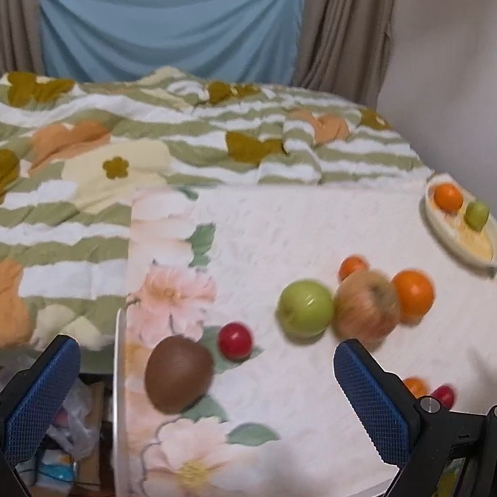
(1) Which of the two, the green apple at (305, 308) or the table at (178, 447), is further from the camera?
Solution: The green apple.
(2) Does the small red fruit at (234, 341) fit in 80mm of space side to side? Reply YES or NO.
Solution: YES.
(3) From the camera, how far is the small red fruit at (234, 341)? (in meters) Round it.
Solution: 0.25m.
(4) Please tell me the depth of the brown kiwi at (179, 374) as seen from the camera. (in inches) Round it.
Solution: 9in.
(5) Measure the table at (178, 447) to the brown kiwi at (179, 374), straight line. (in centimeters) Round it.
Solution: 7cm.
